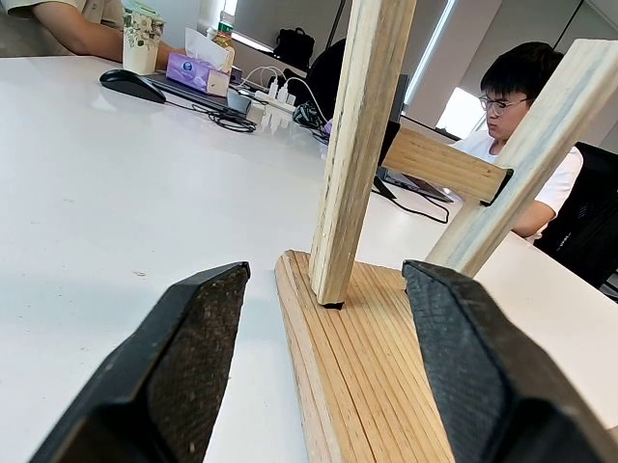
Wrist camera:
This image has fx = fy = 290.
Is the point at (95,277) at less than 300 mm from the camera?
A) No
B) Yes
B
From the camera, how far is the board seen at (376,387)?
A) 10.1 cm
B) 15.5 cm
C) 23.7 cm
B
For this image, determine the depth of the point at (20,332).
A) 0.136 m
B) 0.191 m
A
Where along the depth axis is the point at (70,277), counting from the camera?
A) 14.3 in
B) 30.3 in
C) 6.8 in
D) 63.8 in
C
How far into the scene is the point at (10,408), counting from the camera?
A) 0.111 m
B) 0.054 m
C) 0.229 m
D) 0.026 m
A
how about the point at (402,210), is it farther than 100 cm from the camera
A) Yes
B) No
B
